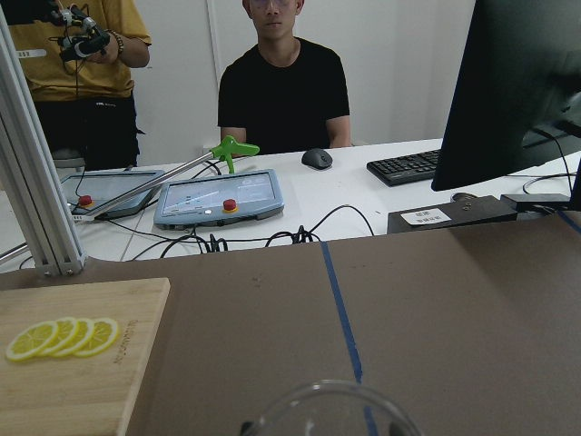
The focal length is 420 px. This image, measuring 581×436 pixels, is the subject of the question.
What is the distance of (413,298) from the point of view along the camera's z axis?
548mm

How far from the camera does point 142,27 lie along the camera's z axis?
5.057 ft

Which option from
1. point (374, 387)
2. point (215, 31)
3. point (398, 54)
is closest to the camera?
point (374, 387)

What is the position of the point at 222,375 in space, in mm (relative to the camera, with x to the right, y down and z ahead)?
(-75, 173, 458)

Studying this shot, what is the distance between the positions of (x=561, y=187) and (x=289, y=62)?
36.45 inches

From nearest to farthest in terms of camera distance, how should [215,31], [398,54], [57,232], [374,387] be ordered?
[374,387] → [57,232] → [215,31] → [398,54]

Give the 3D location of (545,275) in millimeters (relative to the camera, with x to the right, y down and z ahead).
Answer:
(346, 81, 572)

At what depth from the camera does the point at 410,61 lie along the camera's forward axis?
2.457 metres

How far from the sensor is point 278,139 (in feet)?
4.990

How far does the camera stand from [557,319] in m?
0.501

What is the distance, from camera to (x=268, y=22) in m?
1.340

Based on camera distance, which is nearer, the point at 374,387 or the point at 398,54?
the point at 374,387

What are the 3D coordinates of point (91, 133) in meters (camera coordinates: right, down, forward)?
(-0.695, -0.290, 1.455)

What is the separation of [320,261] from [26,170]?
0.418 meters

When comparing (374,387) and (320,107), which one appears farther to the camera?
(320,107)

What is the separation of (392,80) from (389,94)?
80 mm

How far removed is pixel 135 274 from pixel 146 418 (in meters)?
0.251

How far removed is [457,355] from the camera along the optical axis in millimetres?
463

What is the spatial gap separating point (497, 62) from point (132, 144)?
1.185 metres

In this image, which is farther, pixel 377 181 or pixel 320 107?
pixel 320 107

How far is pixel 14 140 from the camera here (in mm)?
528

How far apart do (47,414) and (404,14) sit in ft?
8.157

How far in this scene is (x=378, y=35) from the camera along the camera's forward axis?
236.6 centimetres
